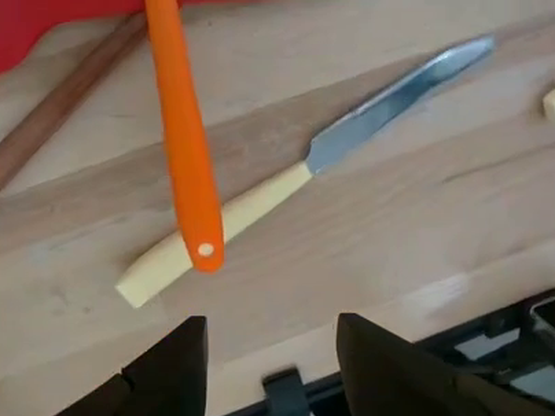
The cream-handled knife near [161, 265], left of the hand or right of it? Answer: Going by the photo, left.
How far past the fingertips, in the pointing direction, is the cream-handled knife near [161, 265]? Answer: Around 10.4 cm forward.
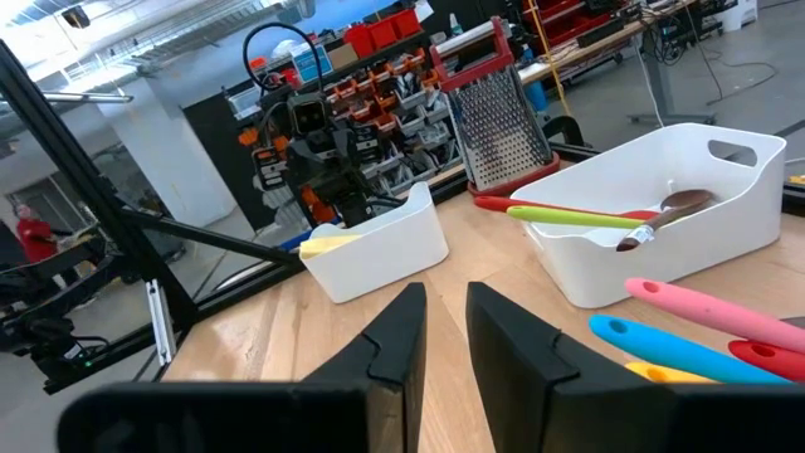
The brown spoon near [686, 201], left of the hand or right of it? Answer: Going by the photo, right.
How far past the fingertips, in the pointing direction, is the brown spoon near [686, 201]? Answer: Around 28.9 cm forward.
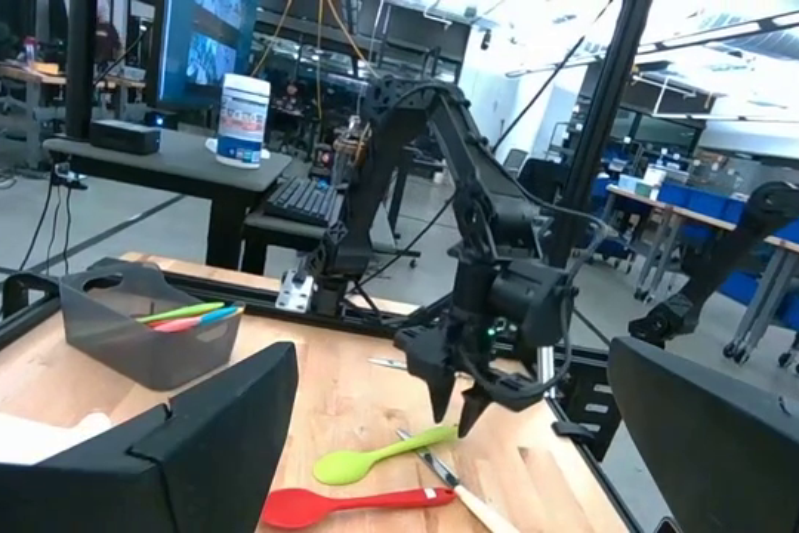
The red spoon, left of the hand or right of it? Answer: Going by the photo, left.
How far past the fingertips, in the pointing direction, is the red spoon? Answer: Around 23.0 cm forward.
